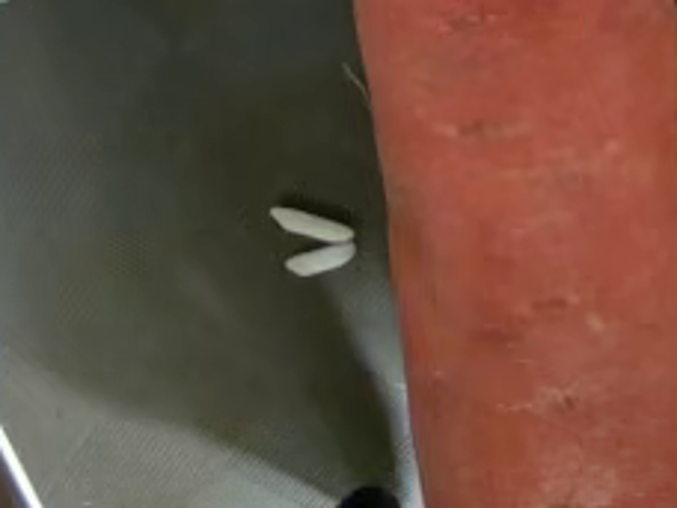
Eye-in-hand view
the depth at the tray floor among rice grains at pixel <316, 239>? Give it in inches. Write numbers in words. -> three inches
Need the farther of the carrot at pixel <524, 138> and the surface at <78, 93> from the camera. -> the surface at <78, 93>
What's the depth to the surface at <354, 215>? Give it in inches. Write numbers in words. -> three inches
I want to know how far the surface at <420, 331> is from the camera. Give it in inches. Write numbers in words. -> three inches
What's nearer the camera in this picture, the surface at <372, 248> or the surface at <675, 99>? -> the surface at <675, 99>
